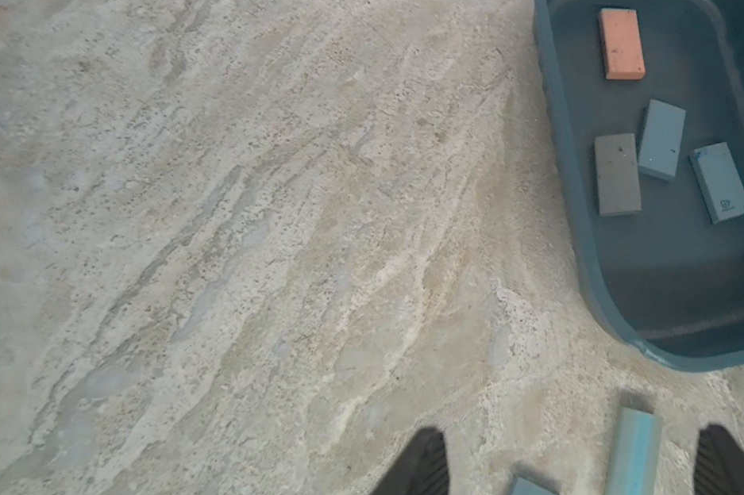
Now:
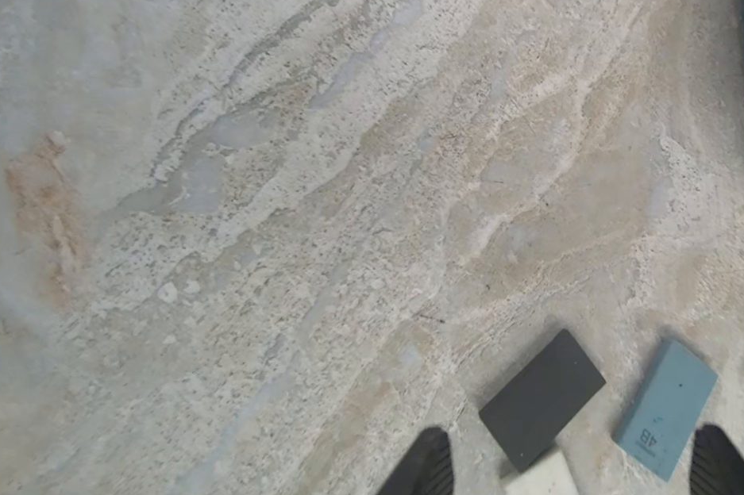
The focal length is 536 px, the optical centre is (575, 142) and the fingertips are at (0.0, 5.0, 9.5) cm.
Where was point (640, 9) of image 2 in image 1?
[468, 178]
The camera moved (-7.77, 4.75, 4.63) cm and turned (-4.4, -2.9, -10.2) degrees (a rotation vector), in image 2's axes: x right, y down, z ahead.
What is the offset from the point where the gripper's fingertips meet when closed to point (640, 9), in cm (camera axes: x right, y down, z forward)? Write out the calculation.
In image 1: (468, 178)
Lens distortion: small
Corrected for the turn = (468, 178) rotated by (4.4, 2.9, 10.2) degrees = (495, 120)
Shift in x = 495 - 640 = -145 px
Pixels from centre = 495 - 575 = -80 px
Depth = (focal length * move right - pixels from centre * move ahead) / shift = (536 * (-7.77) - (-80) * 4.63) / (-145) = (-4164.72 - (-370.4)) / (-145) = -3794.32 / (-145) = 26.2 cm
Right of the camera ~ 3.2 cm
Down from the camera ~ -6.1 cm
Offset = (right, down, depth) - fingertips = (3.2, -6.1, 26.2) - (0.0, 5.0, 9.5) = (3.2, -11.1, 16.7) cm
Between the fingers? no
